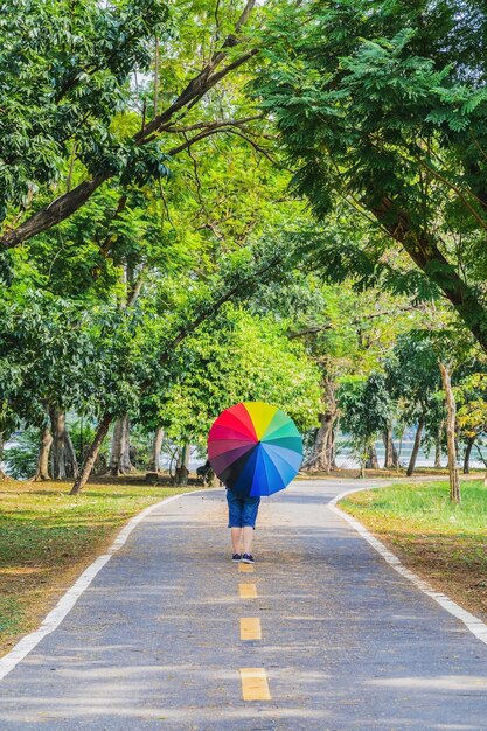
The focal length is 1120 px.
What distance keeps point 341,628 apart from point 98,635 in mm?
1954

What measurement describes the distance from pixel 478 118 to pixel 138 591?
578 centimetres

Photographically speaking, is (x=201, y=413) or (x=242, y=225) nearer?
(x=242, y=225)

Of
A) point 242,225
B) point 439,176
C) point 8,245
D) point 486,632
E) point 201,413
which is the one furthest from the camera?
point 201,413

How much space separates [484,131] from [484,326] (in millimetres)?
3026

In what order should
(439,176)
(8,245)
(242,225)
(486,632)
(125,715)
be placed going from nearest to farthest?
(125,715)
(486,632)
(439,176)
(8,245)
(242,225)

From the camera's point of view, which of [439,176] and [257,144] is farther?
[257,144]

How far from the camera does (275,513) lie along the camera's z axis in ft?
75.2

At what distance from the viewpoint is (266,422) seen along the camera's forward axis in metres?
13.5

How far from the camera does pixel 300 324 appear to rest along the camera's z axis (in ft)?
149

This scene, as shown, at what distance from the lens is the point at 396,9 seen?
12.2m

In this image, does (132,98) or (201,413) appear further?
(201,413)

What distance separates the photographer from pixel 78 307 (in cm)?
2111

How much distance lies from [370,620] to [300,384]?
30013 mm

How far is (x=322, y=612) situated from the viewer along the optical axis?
10.0m

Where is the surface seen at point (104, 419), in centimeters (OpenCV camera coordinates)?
(-382, 149, 3094)

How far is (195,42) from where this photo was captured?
1755 centimetres

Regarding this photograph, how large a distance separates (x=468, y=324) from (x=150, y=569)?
4.78m

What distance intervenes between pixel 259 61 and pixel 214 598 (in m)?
8.38

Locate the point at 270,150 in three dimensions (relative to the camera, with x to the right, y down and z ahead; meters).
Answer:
(0.42, -3.37, 17.58)

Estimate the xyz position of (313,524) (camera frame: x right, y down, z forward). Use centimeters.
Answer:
(125, 285, 2012)

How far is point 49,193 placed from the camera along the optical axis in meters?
19.3

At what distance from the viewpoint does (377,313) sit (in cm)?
4312
